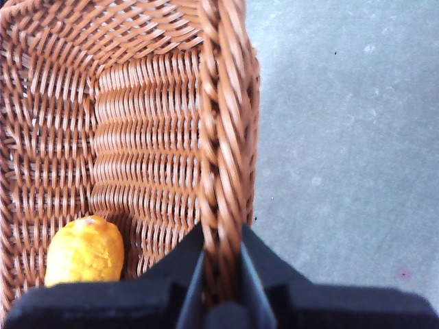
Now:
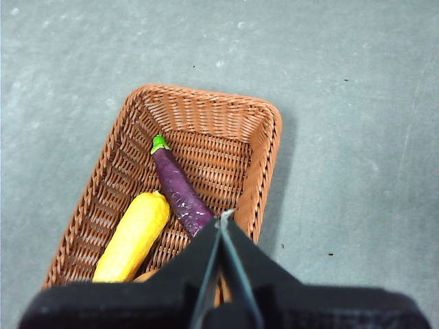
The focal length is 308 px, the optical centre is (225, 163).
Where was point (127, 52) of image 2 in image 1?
[259, 40]
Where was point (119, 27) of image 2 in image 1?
[251, 12]
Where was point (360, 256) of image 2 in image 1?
out of view
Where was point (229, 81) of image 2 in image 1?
[381, 71]
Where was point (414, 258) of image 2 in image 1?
out of view
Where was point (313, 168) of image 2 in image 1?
out of view
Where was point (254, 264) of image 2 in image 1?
on the gripper
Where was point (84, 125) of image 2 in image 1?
hidden
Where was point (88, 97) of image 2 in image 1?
hidden
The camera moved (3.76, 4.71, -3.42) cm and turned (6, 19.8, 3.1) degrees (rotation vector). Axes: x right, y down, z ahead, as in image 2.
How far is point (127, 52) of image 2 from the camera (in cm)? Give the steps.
Same point in image 1: (259, 40)
Lens distortion: small
With the camera's turn undone = (259, 40) rotated by (-6, -19.8, -3.1) degrees = (146, 75)
Disparity in y = 75 - 52 = 23 px
Pixels from centre = 75 - 163 = -88 px
Depth = (focal length × move down - pixels from centre × move ahead) / disparity = (308 × 4.71 - (-88) × (-3.42)) / 23 = (1450.68 - 300.96) / 23 = 1149.72 / 23 = 50.0 cm
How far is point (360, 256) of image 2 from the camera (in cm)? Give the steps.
Same point in image 1: out of view, so can't triangulate
Depth ≈ 34.3 cm
